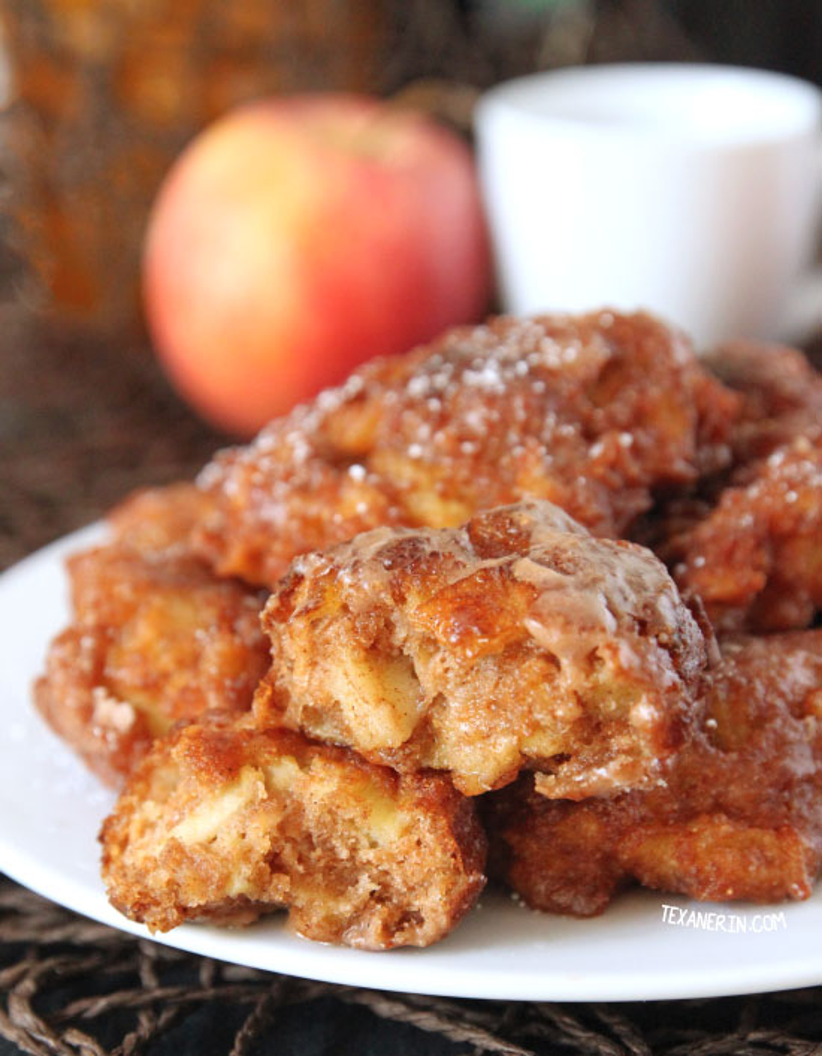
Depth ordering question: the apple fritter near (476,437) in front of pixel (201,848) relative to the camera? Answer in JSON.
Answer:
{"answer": false}
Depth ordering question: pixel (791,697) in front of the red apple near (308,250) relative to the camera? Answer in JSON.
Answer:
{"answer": true}
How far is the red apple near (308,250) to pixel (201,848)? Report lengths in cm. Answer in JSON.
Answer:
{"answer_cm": 22.0}
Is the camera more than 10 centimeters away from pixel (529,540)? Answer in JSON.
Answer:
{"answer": true}
